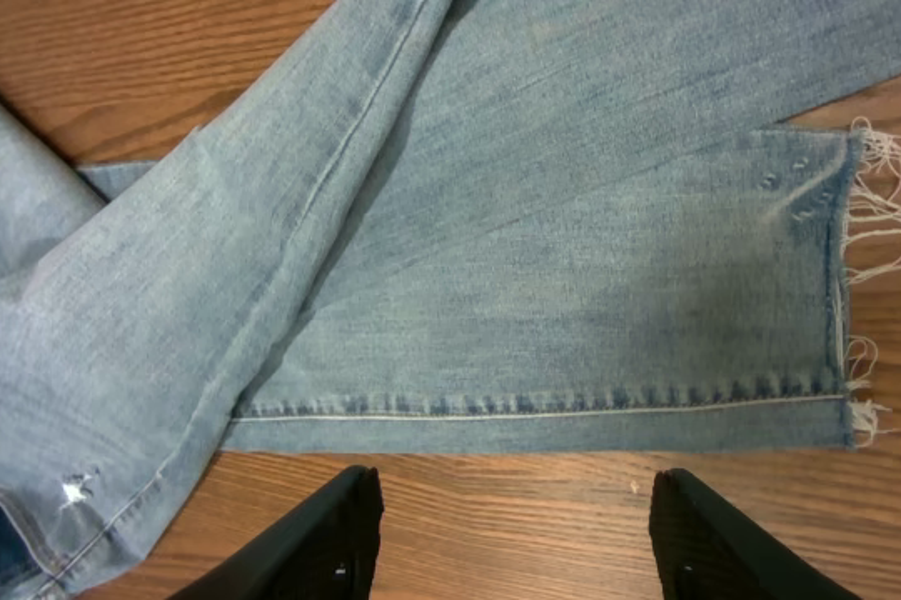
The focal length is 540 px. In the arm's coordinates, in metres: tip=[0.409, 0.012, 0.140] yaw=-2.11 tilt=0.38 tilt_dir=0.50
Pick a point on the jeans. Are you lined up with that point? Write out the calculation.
Jeans: at (483, 244)
Going straight down, the gripper lands at: (627, 302)
Offset right in the picture: about -0.067 m
Offset up in the picture: about 0.020 m
Picture right, in the arm's axes = (cos(yaw), sin(yaw)) = (cos(-2.11), sin(-2.11)) = (-0.513, -0.858)
Picture up, in the arm's axes = (-sin(yaw), cos(yaw)) = (0.858, -0.513)
Move = offset right * picture right + offset up * picture up = -0.067 * (-0.513, -0.858) + 0.020 * (0.858, -0.513) = (0.052, 0.047) m
Target = tip + move = (0.409, 0.012) + (0.052, 0.047) = (0.461, 0.059) m
Distance to move = sqrt(0.052^2 + 0.047^2) = 0.070 m
Lined up (within 0.02 m)? 0.070 >= 0.02, so no
